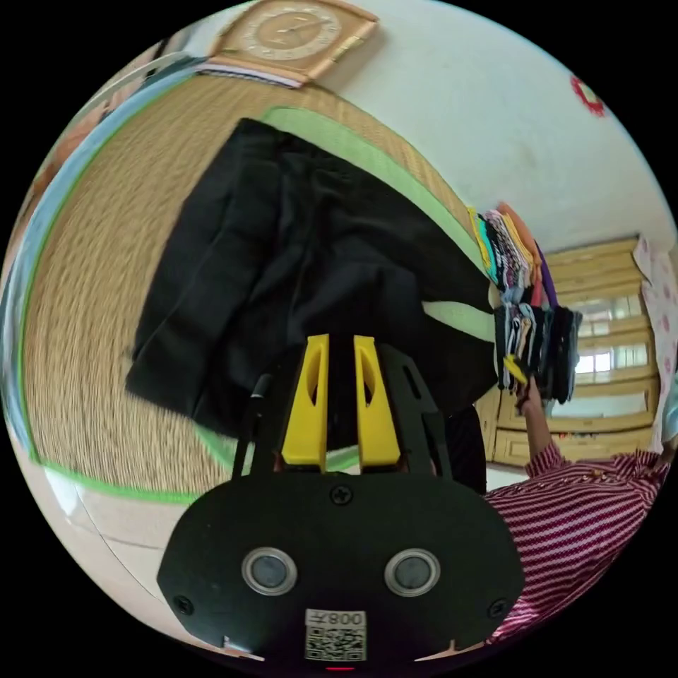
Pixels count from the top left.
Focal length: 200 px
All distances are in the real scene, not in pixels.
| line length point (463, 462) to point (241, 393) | 48cm |
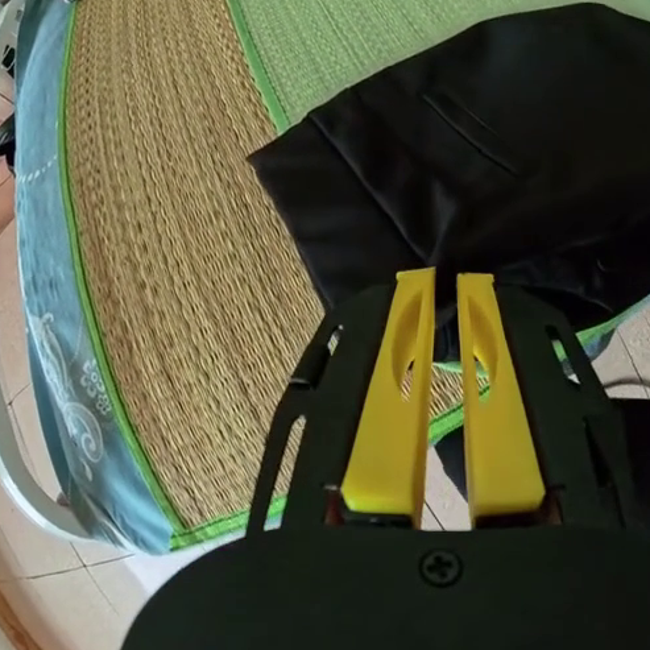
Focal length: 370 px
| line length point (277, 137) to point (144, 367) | 22cm |
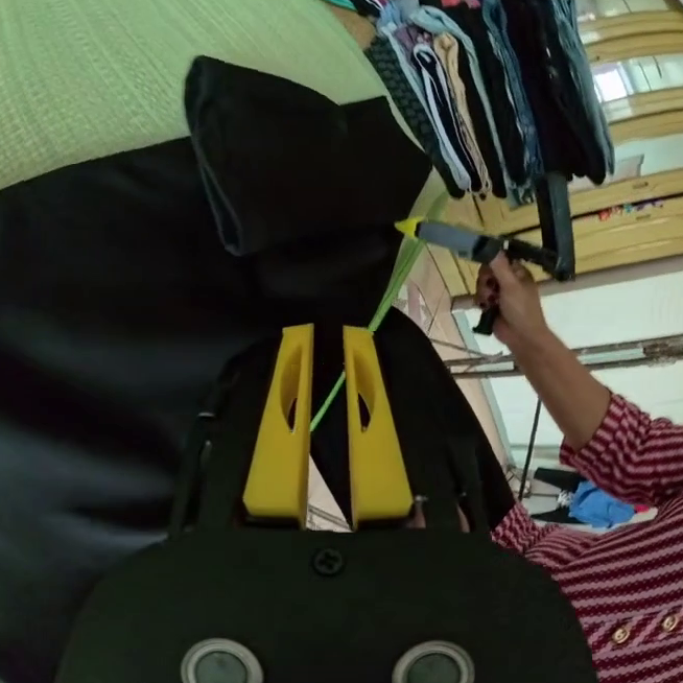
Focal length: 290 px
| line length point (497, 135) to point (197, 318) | 60cm |
